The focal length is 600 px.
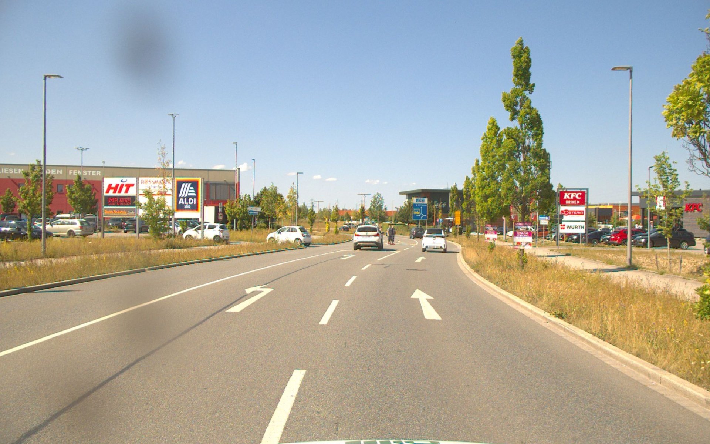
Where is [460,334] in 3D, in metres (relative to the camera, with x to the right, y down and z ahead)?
(1.45, 1.60, 8.69)

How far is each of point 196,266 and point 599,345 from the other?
1753cm

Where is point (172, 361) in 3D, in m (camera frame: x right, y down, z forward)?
(-2.05, 1.49, 6.52)

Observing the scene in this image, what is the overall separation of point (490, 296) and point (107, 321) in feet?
26.7

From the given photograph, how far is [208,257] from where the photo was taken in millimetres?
26779

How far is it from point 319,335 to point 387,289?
6.36 metres

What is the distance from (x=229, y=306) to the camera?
10846 millimetres

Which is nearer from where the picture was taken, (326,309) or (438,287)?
(326,309)

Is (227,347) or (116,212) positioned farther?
(116,212)

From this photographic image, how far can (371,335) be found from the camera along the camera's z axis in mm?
8417

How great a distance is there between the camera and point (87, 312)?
1033 centimetres

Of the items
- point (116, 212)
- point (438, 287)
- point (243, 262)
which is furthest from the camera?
point (116, 212)

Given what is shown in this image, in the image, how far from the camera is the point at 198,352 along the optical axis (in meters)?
6.98

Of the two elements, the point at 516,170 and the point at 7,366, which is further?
the point at 516,170

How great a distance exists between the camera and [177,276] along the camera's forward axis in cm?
1807

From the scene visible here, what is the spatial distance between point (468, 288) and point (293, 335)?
7.86 m

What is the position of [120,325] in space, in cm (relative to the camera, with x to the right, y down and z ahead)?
(-362, 154, 901)

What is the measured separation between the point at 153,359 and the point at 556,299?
798cm

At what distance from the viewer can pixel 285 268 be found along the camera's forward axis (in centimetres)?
2111

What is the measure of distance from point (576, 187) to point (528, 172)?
99.9 ft

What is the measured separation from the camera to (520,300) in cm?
1218

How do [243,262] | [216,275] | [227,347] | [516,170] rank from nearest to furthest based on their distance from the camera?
[227,347] < [216,275] < [516,170] < [243,262]

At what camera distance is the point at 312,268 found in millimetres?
21193
